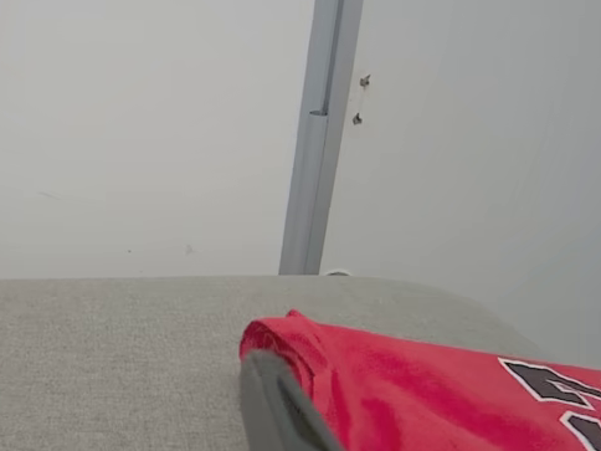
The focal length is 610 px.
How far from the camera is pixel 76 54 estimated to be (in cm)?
55.6

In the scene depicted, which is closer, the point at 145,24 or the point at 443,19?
the point at 145,24

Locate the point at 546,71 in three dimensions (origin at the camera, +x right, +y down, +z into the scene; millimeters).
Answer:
(265, -171, 814)

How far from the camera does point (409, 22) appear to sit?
28.60 inches

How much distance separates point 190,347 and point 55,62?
33.1 cm

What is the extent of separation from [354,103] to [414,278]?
258mm

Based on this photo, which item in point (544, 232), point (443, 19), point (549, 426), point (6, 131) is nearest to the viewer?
point (549, 426)

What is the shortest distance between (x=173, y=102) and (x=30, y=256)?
22.3 centimetres

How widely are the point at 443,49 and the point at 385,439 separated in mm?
566

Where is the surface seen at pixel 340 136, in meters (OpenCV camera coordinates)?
(0.041, -0.099, 0.743)

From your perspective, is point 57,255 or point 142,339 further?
point 57,255

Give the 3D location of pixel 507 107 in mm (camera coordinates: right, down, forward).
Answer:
(225, -133, 816)

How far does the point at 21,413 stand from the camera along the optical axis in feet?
0.947

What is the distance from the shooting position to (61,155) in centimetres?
58.7

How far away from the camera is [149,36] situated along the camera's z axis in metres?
0.576

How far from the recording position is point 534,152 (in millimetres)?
854

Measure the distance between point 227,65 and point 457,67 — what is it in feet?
0.926

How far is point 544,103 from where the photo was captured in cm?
83.1

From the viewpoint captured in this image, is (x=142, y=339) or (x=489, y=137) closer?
(x=142, y=339)

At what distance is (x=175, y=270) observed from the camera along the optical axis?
2.232ft

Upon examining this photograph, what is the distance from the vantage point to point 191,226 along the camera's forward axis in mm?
667

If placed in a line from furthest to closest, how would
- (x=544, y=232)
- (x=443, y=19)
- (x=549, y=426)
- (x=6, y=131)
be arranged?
(x=544, y=232) → (x=443, y=19) → (x=6, y=131) → (x=549, y=426)

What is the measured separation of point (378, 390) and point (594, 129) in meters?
0.674
